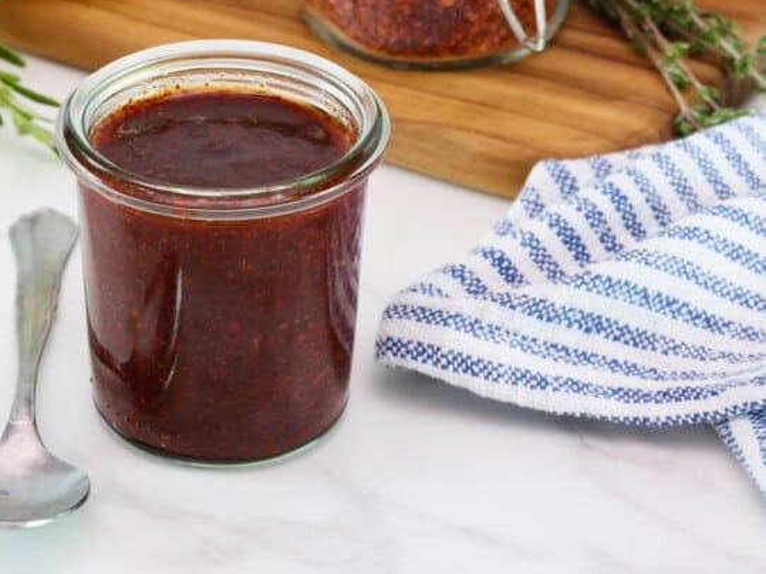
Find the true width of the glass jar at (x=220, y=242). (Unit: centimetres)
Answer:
The glass jar at (x=220, y=242): about 6.2 centimetres.
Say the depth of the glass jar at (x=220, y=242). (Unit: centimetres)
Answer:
It's roughly 55.0 centimetres from the lens.
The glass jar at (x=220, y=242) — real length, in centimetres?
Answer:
Looks like 9.4 centimetres.
